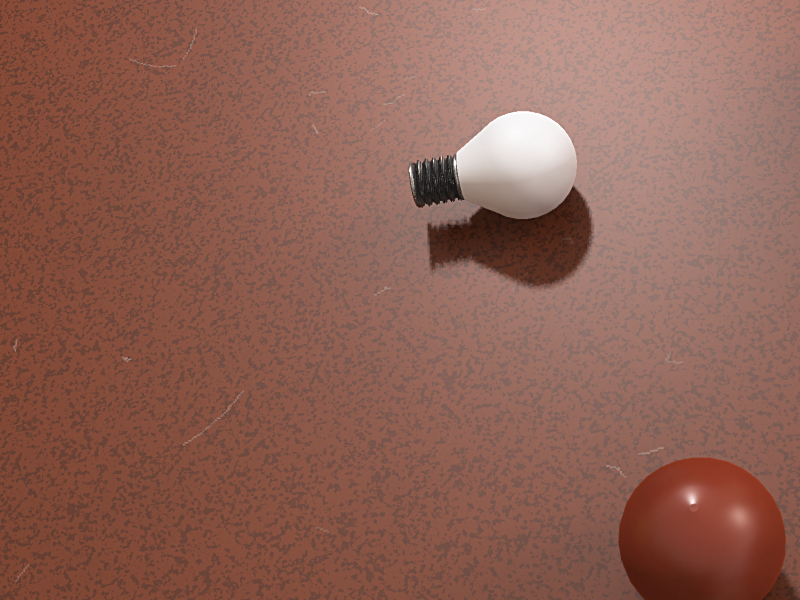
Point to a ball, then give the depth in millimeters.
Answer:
[702,533], 401 millimeters

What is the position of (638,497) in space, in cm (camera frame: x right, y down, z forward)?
(5.7, 4.7, 41.5)

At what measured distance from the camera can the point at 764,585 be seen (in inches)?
16.04

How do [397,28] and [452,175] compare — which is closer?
[452,175]

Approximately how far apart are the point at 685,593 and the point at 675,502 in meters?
0.021

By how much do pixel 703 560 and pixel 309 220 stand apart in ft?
0.573

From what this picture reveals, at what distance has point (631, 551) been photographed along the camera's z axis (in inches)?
16.21

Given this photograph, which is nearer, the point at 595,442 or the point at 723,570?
the point at 723,570

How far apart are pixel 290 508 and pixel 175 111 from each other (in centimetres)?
14.7

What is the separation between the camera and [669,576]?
1.326ft

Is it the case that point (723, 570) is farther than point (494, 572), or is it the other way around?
point (494, 572)

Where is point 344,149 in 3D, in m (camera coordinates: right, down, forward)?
(-0.017, -0.046, 0.529)

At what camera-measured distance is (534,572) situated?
1.468ft

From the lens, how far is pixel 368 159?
0.525 meters

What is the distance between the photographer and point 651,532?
1.333 feet

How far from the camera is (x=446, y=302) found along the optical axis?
49.4 centimetres

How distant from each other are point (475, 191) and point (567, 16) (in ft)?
0.262

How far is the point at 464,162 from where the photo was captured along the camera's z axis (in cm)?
48.7
